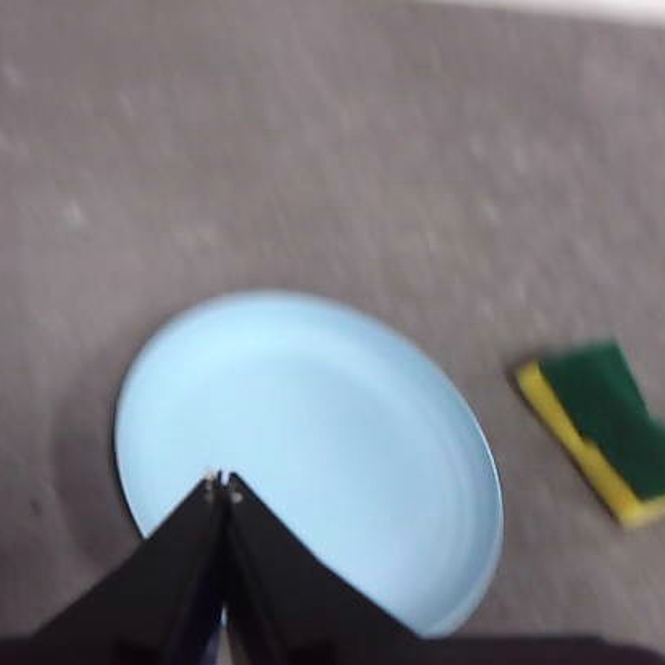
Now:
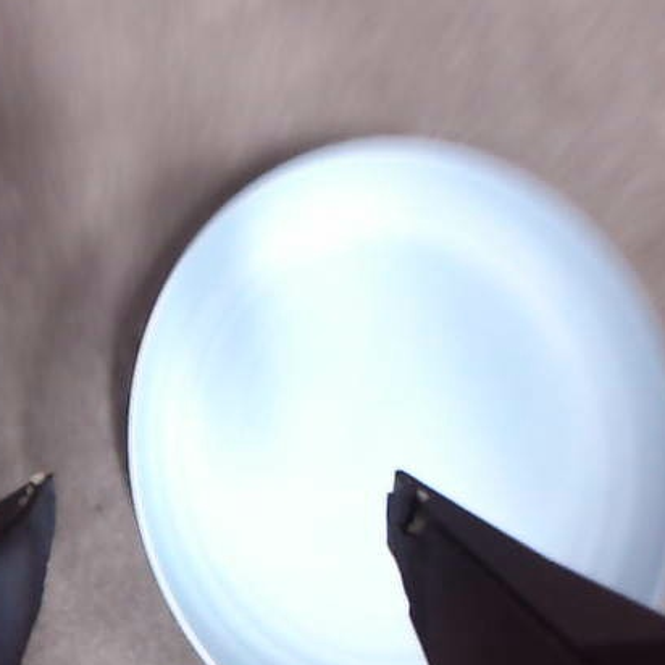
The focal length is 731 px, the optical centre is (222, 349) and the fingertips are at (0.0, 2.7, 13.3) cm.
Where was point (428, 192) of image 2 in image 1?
[316, 328]
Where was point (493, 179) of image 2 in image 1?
[357, 321]
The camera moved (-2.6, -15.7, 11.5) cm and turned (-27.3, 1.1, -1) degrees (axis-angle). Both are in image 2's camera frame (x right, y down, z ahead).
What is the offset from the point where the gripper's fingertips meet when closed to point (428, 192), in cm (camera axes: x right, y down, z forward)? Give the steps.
In image 1: (316, 328)
Lens distortion: small
Corrected for the turn = (316, 328) rotated by (27.3, -1.1, 1) degrees = (318, -53)
Parallax in y = -53 − 192 = -245 px
Pixels from centre = -53 − 349 = -402 px
Depth = (focal length × move down − pixels from centre × move ahead) / parallax = (731 × (-15.7) − (-402) × 11.5) / (-245) = (-11476.7 − (-4623)) / (-245) = -6853.7 / (-245) = 28.0 cm
Right of the camera = (x − centre x) × depth / focal length = (428 − 222) × 28.0 / 731 = 7.9 cm
Down from the camera = (y − centre y) × depth / focal length = (192 − 349) × 28.0 / 731 = -6.0 cm
From the fingertips = (right, down, depth) − fingertips = (7.9, -6.0, 28.0) − (0.0, 2.7, 13.3) = (7.9, -8.7, 14.7) cm
Between the fingers? no
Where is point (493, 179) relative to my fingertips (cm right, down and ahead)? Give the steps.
In image 1: (357, 321)
Lens distortion: small
Corrected for the turn = (357, 321) rotated by (27.3, -1.1, 1) degrees = (365, -61)
Parallax in y = -61 − 179 = -240 px
Pixels from centre = -61 − 349 = -410 px
Depth = (focal length × move down − pixels from centre × move ahead) / parallax = (731 × (-15.7) − (-410) × 11.5) / (-240) = (-11476.7 − (-4715)) / (-240) = -6761.7 / (-240) = 28.2 cm
Right of the camera = (x − centre x) × depth / focal length = (493 − 222) × 28.2 / 731 = 10.5 cm
Down from the camera = (y − centre y) × depth / focal length = (179 − 349) × 28.2 / 731 = -6.6 cm
From the fingertips = (right, down, depth) − fingertips = (10.5, -6.6, 28.2) − (0.0, 2.7, 13.3) = (10.5, -9.3, 14.9) cm
Between the fingers? no
